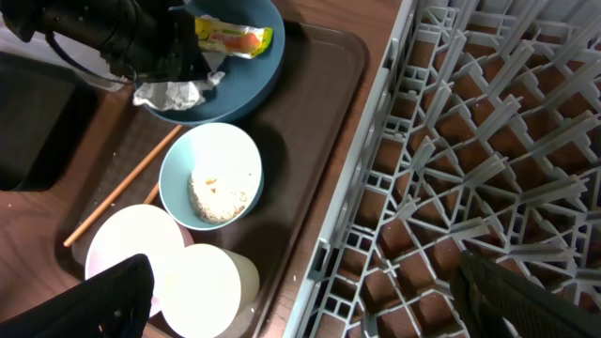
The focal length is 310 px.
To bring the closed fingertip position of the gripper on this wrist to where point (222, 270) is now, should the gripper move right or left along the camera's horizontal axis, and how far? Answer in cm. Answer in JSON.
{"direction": "left", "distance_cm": 6.4}

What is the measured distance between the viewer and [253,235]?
1.141 ft

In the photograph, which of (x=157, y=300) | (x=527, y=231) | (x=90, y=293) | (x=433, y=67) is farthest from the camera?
(x=433, y=67)

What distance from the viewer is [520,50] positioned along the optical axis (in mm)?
257

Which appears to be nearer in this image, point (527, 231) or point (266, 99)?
point (527, 231)

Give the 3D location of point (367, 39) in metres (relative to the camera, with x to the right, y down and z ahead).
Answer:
(0.090, -0.164, 0.390)

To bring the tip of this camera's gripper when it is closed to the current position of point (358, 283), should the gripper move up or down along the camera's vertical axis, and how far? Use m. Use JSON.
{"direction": "down", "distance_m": 0.080}

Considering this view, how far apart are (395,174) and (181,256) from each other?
0.224 m

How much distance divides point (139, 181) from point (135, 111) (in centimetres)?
10.7

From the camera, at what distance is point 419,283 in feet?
0.992

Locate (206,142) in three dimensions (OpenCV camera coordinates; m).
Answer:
(-0.107, -0.029, 0.356)

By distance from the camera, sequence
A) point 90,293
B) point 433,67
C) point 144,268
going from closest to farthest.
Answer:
point 90,293
point 144,268
point 433,67

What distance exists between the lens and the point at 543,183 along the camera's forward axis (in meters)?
0.298

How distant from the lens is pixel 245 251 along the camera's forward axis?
34.5 cm

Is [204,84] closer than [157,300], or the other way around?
[157,300]

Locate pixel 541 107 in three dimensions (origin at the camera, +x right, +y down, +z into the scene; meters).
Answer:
(0.250, -0.061, 0.309)

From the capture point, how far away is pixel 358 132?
255 millimetres

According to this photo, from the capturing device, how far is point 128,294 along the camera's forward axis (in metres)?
0.083

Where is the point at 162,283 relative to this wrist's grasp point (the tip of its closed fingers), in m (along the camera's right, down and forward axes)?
(-0.118, 0.067, 0.172)

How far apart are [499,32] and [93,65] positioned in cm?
52.0

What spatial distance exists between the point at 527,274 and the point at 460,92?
0.195 meters

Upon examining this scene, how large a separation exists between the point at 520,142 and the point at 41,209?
0.606 m

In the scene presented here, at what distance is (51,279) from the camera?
38.9 cm

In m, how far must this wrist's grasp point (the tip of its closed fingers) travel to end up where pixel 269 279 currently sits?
0.253

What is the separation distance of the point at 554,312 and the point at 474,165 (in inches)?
11.42

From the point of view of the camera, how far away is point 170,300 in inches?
10.29

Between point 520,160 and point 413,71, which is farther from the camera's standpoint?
point 413,71
